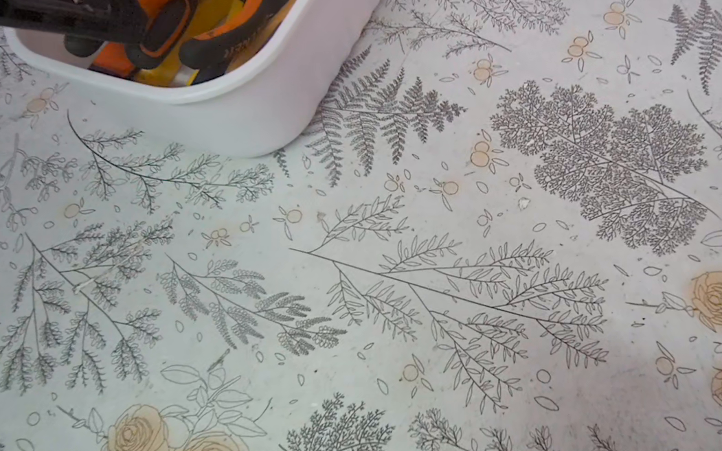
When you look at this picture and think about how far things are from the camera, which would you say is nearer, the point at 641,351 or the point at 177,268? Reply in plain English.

Of the two, the point at 641,351 and the point at 177,268, the one nearest the camera is the point at 641,351.

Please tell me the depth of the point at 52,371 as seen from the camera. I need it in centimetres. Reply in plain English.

Judging by eye, the point at 52,371 is 27.0 centimeters from the camera.

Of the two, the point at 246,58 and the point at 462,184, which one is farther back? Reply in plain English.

From the camera's viewpoint, the farther of the point at 246,58 and the point at 462,184 is the point at 246,58.

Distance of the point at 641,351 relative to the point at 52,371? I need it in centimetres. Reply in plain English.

The real-world distance between the point at 52,371 and the point at 641,351 is approximately 29.1 centimeters.

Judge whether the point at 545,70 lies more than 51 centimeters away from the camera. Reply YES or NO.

NO.

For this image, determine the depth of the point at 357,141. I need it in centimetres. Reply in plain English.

The point at 357,141 sits 28.7 centimeters from the camera.

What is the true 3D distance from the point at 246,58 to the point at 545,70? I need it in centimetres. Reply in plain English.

Going straight from the point at 246,58 to the point at 545,70 covers 17.9 centimeters.

